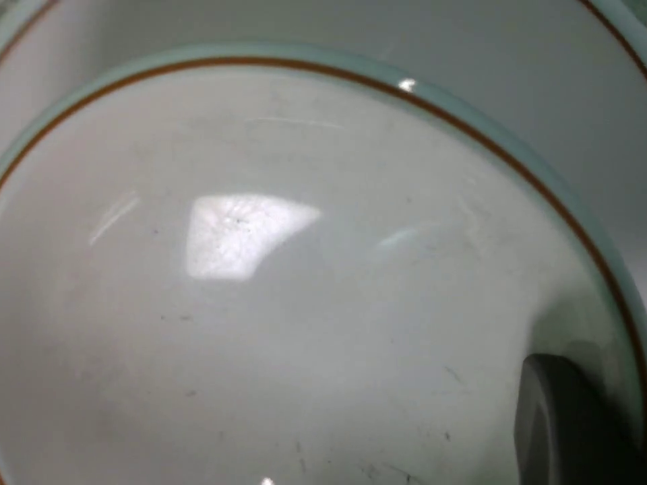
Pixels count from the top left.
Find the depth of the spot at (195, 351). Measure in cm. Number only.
13.3
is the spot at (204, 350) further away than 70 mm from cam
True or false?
true
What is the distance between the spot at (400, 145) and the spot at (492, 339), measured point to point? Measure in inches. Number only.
1.7
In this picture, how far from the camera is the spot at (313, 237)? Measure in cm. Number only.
12.2
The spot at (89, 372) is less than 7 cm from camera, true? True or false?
false
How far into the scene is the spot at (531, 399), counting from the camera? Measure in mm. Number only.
105
